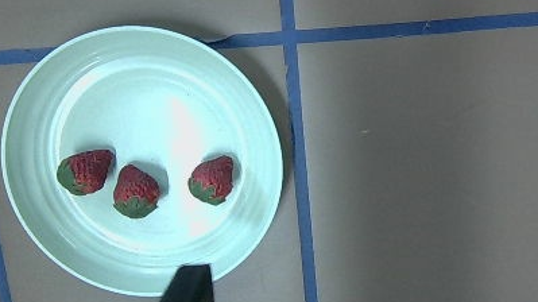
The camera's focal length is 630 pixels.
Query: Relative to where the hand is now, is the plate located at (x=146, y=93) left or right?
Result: left
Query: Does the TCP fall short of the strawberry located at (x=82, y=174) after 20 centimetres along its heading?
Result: yep
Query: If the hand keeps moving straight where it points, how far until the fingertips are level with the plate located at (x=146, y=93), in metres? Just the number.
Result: 0.297
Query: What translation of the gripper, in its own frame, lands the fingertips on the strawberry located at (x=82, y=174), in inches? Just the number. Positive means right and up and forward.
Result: -8.2, -2.1, 10.6
